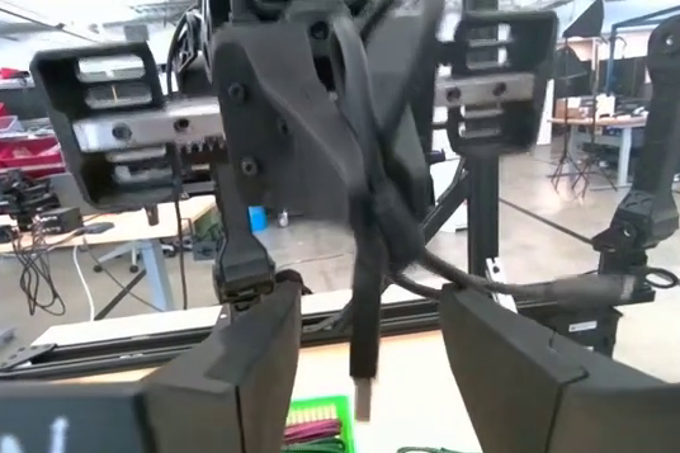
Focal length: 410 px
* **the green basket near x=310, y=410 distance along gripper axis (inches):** 9.1
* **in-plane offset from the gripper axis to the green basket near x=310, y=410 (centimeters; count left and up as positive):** 3.8, -25.5
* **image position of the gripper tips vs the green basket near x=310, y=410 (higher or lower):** higher
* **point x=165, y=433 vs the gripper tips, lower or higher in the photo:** lower
